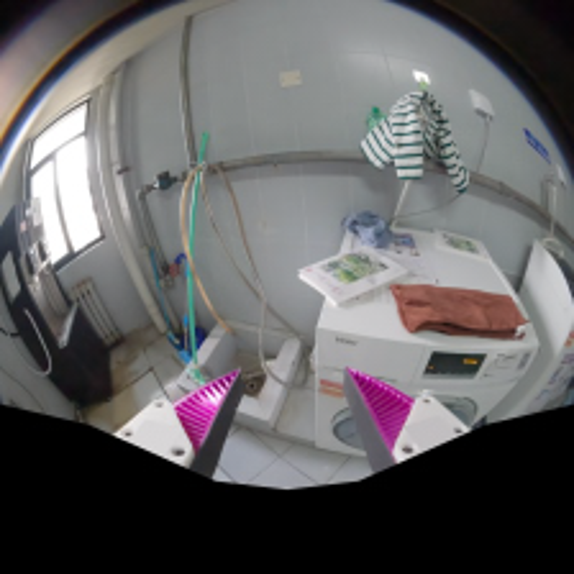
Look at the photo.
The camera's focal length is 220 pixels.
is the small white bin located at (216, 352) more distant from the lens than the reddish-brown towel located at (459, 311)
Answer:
Yes
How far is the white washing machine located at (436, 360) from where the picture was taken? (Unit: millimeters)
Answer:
~330 millimeters
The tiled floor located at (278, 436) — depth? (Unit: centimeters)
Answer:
~99.7 centimeters
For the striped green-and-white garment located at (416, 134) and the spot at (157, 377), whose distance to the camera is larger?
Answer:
The spot at (157, 377)
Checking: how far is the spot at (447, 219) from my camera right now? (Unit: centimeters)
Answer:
~70.4 centimeters
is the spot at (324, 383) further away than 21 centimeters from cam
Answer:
Yes
